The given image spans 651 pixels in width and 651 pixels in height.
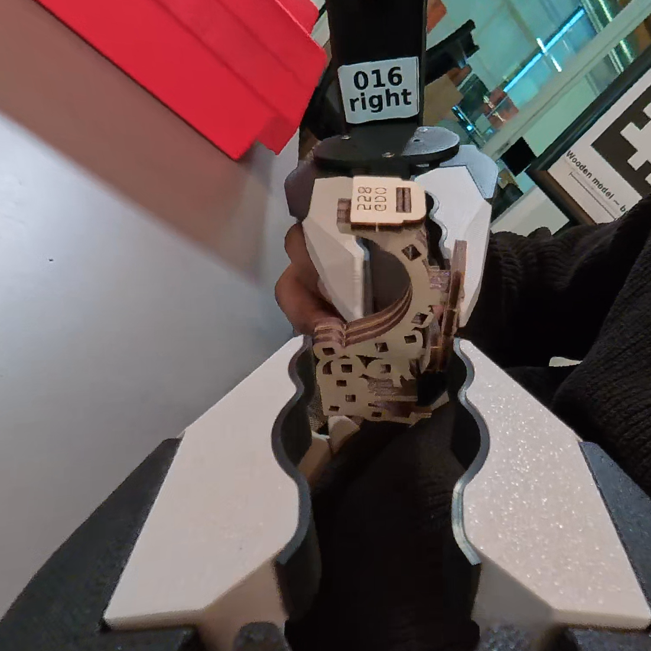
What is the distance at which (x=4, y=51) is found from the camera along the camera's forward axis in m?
0.283

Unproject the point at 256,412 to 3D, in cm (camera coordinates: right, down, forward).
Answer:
(-1.3, 1.9, 10.0)

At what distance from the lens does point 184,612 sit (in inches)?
2.42

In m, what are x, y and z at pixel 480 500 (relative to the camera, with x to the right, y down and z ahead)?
(0.026, 0.030, 0.073)

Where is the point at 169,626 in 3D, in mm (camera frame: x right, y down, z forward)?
(-20, 40, 61)

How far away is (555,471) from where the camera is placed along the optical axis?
0.077m

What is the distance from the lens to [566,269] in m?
0.378

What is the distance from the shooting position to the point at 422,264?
0.120 m

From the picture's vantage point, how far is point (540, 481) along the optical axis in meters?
0.075

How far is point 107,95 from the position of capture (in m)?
0.326

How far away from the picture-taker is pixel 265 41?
0.340 m

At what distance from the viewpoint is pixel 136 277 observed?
9.13 inches
